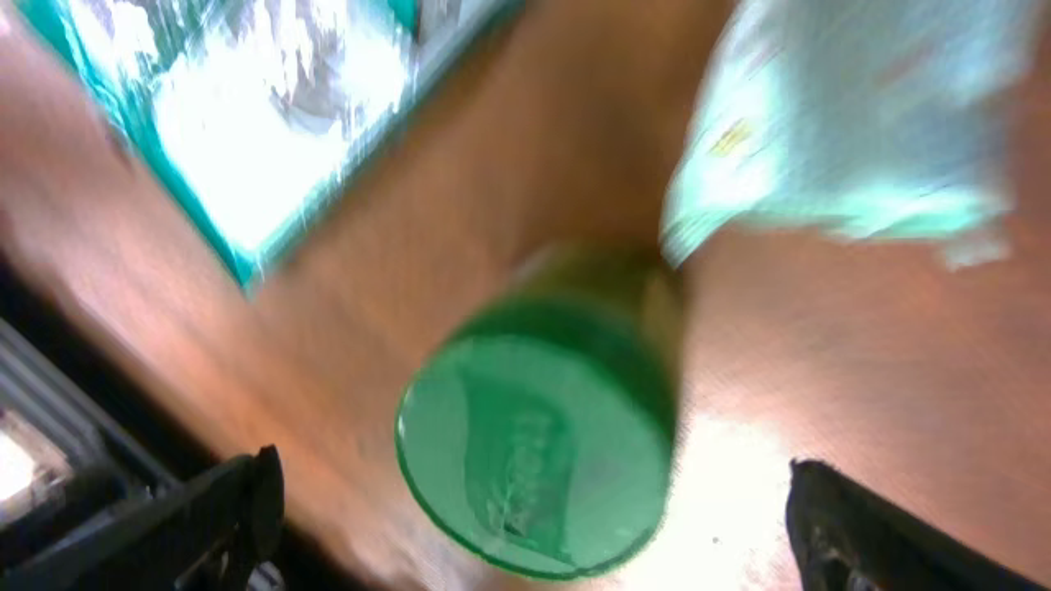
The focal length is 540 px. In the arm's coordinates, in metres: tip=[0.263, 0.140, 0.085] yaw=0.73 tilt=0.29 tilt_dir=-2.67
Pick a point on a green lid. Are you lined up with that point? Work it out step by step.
Green lid: at (537, 432)
Spot straight below the gripper: (547, 424)
Error right in the image ≈ -0.002 m
Error up in the image ≈ -0.002 m
Image right, in the arm's axes = (cos(yaw), sin(yaw)) = (cos(0.73), sin(0.73)) = (0.745, 0.667)
Image up, in the arm's axes = (-sin(yaw), cos(yaw)) = (-0.667, 0.745)
Move = error right × image right + error up × image up = -0.002 × (0.745, 0.667) + (-0.002) × (-0.667, 0.745) = (0.000, -0.003) m
Target = tip + move = (0.263, 0.140) + (0.000, -0.003) = (0.263, 0.137) m
Length of the move = √(0.000² + (-0.003)²) = 0.003 m
Lined up (within 0.02 m)? 0.003 < 0.02, so yes
